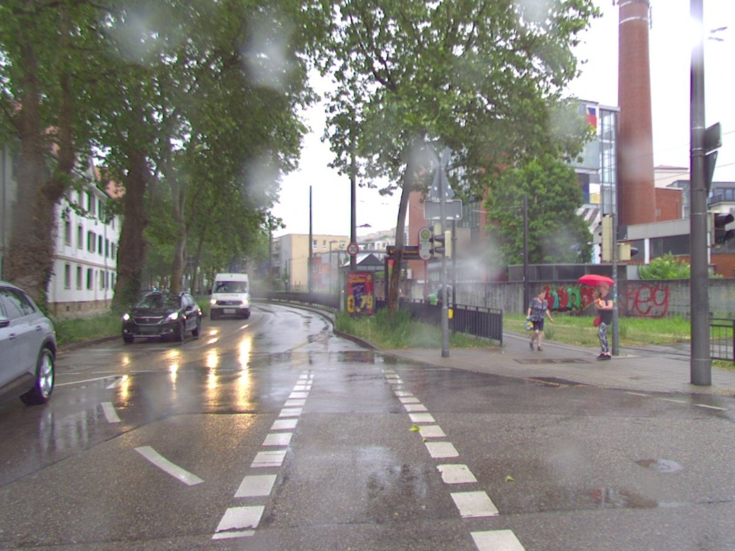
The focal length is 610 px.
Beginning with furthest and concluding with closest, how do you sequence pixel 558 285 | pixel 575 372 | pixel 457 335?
pixel 558 285 > pixel 457 335 > pixel 575 372

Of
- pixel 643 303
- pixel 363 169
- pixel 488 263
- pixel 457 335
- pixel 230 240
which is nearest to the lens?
pixel 457 335

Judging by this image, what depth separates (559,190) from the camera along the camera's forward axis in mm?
47267

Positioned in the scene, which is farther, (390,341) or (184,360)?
(390,341)

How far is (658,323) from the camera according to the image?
23265 millimetres

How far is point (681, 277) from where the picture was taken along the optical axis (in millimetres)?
24585

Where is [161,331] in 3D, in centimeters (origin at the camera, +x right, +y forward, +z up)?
(-625, 1945, -168)

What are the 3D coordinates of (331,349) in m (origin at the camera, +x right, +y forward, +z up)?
(-0.95, 16.94, -1.98)

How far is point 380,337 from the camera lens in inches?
739

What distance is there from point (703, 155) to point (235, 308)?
1089 inches

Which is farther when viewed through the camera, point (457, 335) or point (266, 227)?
point (266, 227)

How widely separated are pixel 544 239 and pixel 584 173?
876cm

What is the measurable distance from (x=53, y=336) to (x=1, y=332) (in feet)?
5.60

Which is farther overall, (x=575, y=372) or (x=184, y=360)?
(x=184, y=360)

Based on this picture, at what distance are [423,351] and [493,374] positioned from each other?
433 cm

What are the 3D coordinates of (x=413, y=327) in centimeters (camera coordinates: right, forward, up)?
(146, 1853, -155)

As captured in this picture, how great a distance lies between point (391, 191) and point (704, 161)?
13.5 m

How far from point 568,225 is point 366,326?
30.2 metres

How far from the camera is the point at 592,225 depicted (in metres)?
51.4

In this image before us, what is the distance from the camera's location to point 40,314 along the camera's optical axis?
8884 millimetres

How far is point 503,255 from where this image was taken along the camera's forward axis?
4870 centimetres

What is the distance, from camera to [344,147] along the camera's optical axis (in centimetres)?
1955

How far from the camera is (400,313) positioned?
64.6 feet
